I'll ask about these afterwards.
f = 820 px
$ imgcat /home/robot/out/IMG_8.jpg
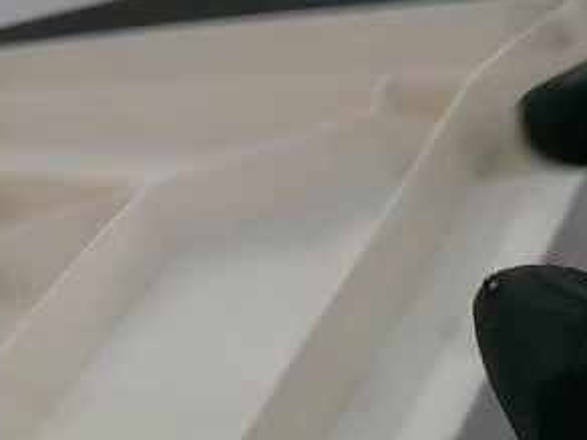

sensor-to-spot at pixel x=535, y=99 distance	14.5 cm
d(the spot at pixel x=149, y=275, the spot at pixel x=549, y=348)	22.6 cm
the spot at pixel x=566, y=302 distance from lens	8.6 cm
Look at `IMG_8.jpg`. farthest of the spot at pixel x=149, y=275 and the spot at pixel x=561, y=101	The spot at pixel x=149, y=275
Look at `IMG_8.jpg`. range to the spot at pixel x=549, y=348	8.9 cm
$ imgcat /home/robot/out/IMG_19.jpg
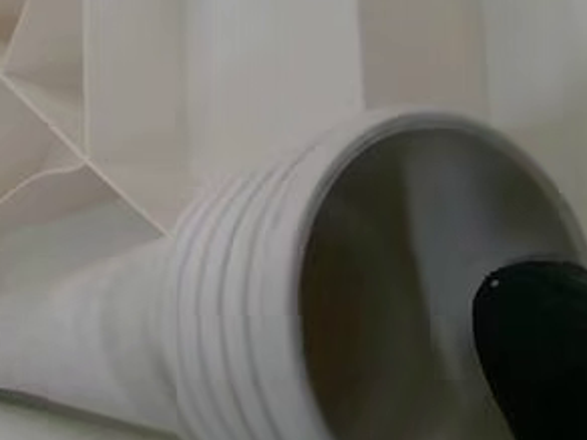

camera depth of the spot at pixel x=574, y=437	8.2 cm
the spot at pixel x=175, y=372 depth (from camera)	9.0 cm
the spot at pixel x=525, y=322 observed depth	9.0 cm
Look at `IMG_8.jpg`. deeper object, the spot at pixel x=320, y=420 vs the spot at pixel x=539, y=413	The spot at pixel x=320, y=420
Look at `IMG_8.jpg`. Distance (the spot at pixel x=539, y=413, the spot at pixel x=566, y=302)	1.3 cm
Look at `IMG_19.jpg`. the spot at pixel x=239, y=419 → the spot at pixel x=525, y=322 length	3.2 cm
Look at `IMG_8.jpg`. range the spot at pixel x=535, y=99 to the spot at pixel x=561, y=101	0.6 cm
